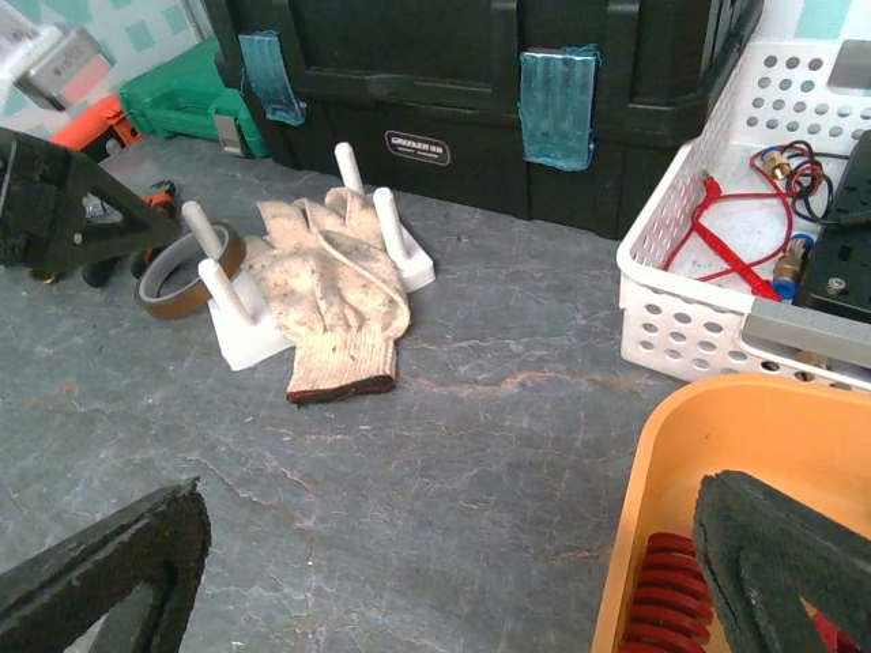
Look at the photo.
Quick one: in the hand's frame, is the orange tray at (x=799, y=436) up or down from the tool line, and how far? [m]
The TCP, moving up or down in the gripper frame to center on the orange tray at (x=799, y=436), needs to go 0.075 metres down.
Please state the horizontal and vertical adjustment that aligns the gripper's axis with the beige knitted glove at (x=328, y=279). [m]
The gripper should go 0.079 metres left and 0.067 metres down.
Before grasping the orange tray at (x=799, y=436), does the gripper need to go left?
No
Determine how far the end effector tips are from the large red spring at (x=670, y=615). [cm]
About 15.7 centimetres.
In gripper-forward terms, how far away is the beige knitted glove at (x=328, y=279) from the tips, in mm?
I'd say 275 millimetres.
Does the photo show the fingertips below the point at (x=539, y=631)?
No.
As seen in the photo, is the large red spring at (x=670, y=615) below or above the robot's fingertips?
In the photo, the large red spring at (x=670, y=615) is below the robot's fingertips.
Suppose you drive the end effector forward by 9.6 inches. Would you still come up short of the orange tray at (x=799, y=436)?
No
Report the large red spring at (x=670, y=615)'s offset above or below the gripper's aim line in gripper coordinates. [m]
The gripper's vertical error to the large red spring at (x=670, y=615), expressed in its own frame, is 0.116 metres down.
